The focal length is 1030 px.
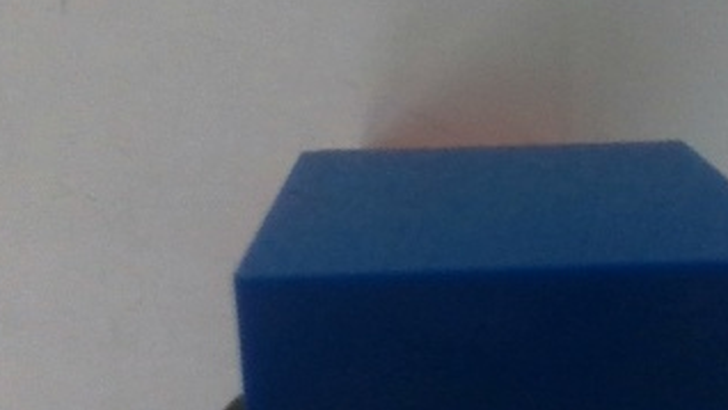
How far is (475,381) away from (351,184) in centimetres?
7.6

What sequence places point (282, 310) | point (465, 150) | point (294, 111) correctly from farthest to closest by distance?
point (294, 111) > point (465, 150) > point (282, 310)

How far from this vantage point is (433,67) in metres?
0.236

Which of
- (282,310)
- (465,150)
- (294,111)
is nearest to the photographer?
(282,310)

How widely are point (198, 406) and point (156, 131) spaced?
6.5cm

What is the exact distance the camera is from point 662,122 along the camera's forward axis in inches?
9.18

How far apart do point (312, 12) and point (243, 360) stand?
5.93 inches

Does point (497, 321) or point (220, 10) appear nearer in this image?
point (497, 321)

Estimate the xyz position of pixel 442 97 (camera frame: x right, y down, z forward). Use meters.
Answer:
(0.018, -0.025, 0.237)

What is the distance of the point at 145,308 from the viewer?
0.250 m

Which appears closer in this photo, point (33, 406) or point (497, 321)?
point (497, 321)

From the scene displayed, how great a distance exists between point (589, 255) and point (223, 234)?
5.67 inches

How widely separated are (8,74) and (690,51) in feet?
0.503

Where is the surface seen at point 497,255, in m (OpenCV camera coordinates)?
(0.014, 0.005, 0.106)

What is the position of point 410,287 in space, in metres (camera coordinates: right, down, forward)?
(0.004, 0.008, 0.098)

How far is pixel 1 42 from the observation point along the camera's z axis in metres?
0.243

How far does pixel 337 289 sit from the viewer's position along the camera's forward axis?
0.098 metres

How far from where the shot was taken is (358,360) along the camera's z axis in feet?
0.322

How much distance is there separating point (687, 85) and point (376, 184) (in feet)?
0.322

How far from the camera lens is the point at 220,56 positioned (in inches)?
9.43

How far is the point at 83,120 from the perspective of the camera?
244mm

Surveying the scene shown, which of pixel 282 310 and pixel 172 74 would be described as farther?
pixel 172 74

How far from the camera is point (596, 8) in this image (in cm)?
23.1
